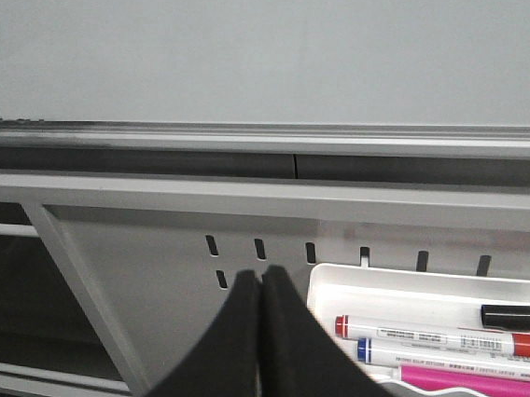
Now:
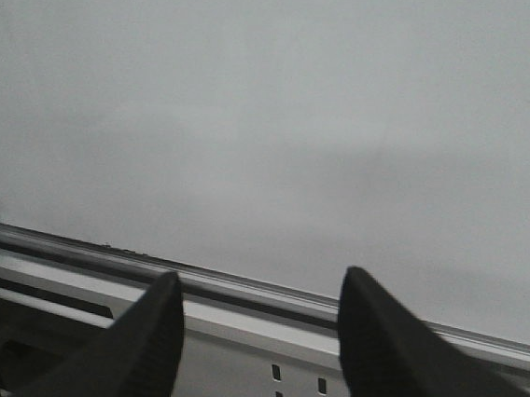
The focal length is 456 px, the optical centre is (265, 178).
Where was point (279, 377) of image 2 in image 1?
[216, 251]
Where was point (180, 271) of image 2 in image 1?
[84, 132]
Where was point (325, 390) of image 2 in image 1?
[264, 255]
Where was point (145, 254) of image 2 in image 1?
[41, 120]
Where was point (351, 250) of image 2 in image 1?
[258, 52]
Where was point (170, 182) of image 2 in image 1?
[46, 4]
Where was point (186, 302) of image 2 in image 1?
[101, 178]
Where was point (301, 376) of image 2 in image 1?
[238, 241]
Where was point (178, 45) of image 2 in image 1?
out of view
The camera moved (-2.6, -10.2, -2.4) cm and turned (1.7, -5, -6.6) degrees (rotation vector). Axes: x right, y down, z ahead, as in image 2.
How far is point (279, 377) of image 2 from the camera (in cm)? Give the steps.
Match in image 1: (216, 251)
Lens distortion: small
Without the rotation = (216, 251) rotated by (-1.7, 5, 6.6) degrees = (247, 261)
Shift in y = 261 - 377 = -116 px
Pixels from centre = 261 - 178 = 83 px
Depth = (focal length * move down - pixels from centre * move ahead) / shift = (456 * (-10.2) - 83 * (-2.4)) / (-116) = (-4651.2 - (-199.2)) / (-116) = -4452 / (-116) = 38.4 cm
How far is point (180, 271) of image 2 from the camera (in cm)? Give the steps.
Match in image 1: (84, 132)
Lens distortion: small
Without the rotation = (84, 132) rotated by (-1.7, 5, 6.6) degrees = (134, 129)
Shift in y = 129 - 271 = -142 px
Pixels from centre = 129 - 178 = -49 px
Depth = (focal length * move down - pixels from centre * move ahead) / shift = (456 * (-10.2) - (-49) * (-2.4)) / (-142) = (-4651.2 - 117.6) / (-142) = -4768.8 / (-142) = 33.6 cm
